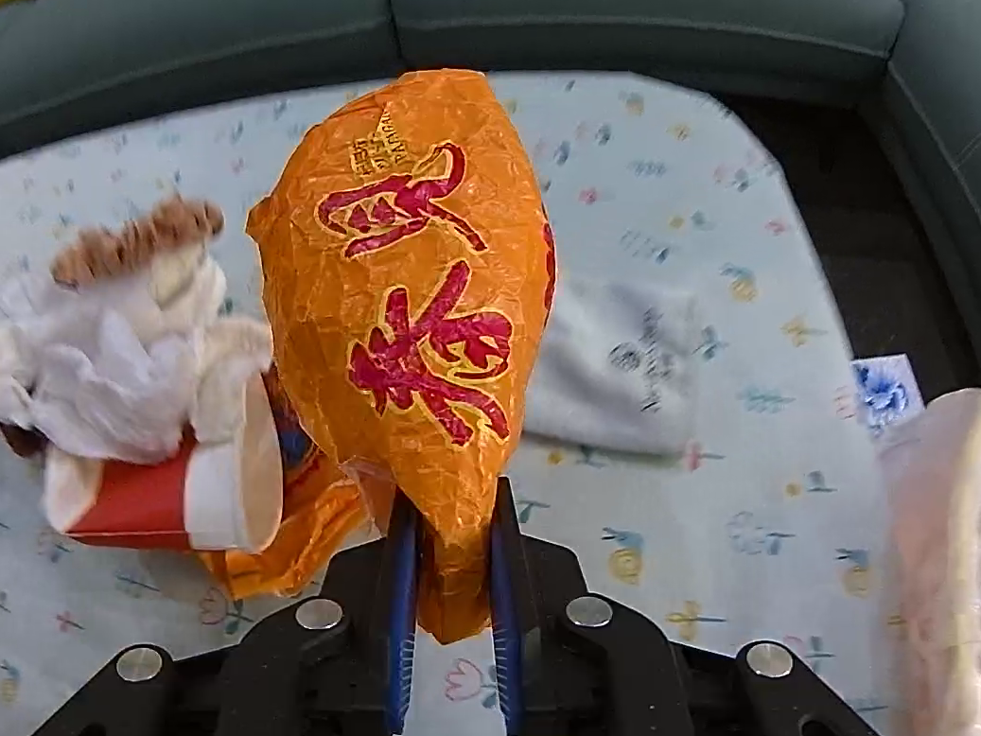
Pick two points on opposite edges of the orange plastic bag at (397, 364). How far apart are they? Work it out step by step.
Real size ≈ 5.9 cm
Edges: (284, 389), (541, 333)
Size in pixels = √((541 - 284)² + (389 - 333)²) = 263 px
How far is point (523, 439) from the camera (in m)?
0.22
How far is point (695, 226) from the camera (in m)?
0.26
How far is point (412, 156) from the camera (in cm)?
12.6
